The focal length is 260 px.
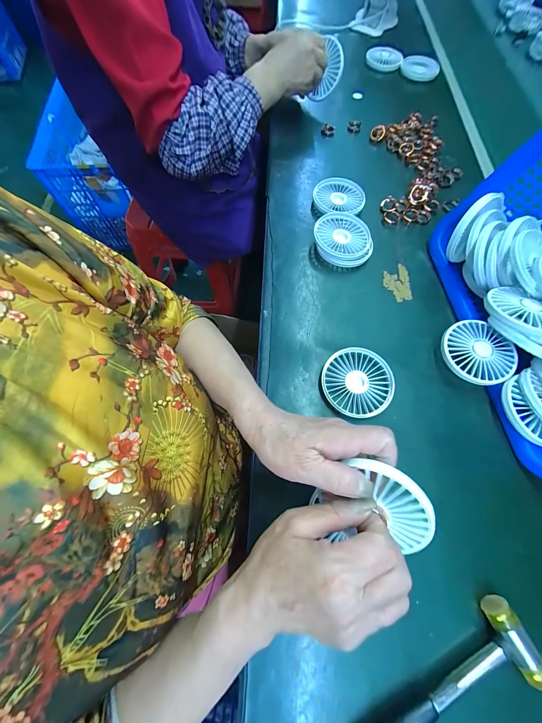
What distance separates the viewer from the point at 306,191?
1.578 feet

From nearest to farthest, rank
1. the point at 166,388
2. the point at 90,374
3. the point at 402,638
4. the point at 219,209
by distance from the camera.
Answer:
the point at 90,374 → the point at 166,388 → the point at 402,638 → the point at 219,209

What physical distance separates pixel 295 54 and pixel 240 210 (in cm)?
28.7

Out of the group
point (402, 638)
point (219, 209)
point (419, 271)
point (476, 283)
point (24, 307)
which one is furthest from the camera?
point (219, 209)

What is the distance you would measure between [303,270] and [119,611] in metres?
0.42

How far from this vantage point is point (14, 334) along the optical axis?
0.15m

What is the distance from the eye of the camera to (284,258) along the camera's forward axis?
0.42 m

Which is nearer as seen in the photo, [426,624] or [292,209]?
[426,624]

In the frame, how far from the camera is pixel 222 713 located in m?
0.52

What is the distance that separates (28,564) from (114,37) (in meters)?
0.57

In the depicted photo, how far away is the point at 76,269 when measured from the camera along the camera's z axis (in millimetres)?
183

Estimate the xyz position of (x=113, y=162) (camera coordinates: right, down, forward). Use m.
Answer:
(-0.336, -0.425, 0.555)

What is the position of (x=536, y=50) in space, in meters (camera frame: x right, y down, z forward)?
(0.743, -0.869, 0.728)

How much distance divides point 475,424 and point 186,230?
2.352 feet

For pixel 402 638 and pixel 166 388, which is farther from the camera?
pixel 402 638

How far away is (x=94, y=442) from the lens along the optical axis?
161 mm

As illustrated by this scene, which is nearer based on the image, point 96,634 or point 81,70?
point 96,634

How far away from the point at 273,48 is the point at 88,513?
2.510 feet

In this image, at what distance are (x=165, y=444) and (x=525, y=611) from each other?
1.271 ft

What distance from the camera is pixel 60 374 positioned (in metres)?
0.16

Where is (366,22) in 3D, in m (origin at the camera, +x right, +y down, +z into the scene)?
(0.275, -0.972, 0.746)

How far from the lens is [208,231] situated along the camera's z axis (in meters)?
0.65

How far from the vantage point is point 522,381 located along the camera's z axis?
31.5 centimetres
